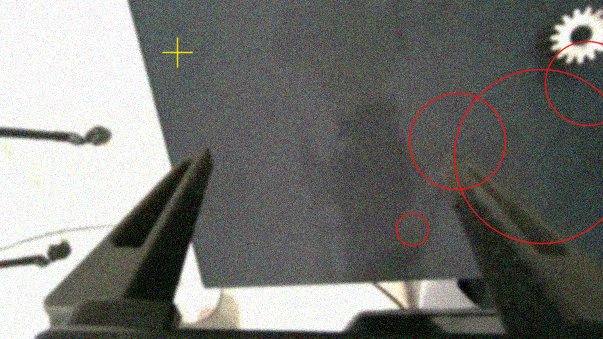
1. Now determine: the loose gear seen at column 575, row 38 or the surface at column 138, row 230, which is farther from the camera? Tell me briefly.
Looks like the loose gear seen at column 575, row 38.
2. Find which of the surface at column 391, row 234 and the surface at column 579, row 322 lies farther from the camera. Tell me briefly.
The surface at column 391, row 234, I'd say.
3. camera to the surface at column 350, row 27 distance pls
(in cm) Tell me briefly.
About 30.6 cm from the camera.
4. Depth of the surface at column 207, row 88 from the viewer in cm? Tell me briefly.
Maybe 35.1 cm.
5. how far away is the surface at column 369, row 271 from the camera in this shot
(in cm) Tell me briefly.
36.1 cm or so.
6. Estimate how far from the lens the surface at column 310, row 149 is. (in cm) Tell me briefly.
34.3 cm from the camera.
